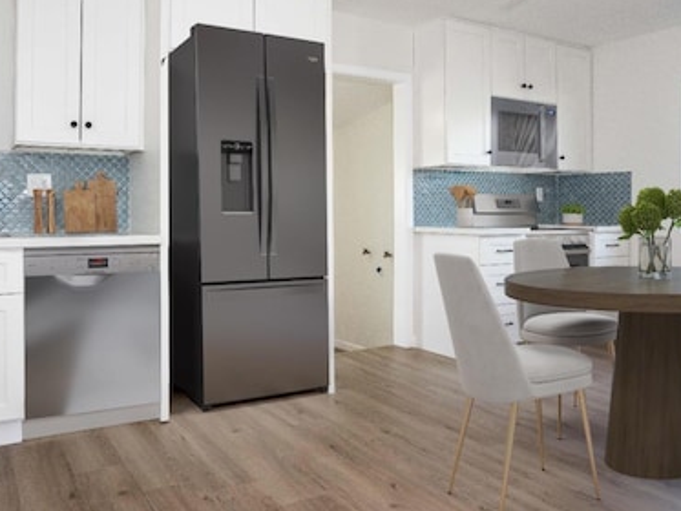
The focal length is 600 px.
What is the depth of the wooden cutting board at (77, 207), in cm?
341.0
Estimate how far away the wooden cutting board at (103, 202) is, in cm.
348.8
